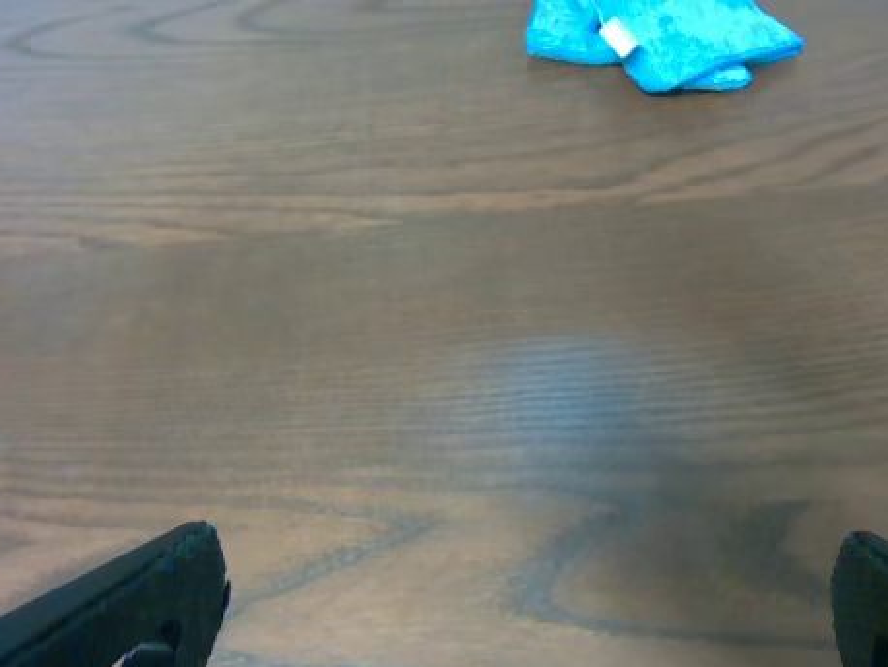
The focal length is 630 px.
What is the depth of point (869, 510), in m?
0.264
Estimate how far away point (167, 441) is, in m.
0.312
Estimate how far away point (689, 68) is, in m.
0.388
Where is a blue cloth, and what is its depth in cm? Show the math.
Location: (702, 37)
Opposite edges: (526, 46), (801, 46)
Size in pixels = 801 - 526 = 275 px
Physical size ≈ 18.3 cm
Distance from the camera = focal length × physical size / size in pixels = 630 × 18.3 / 275 = 41.9 cm
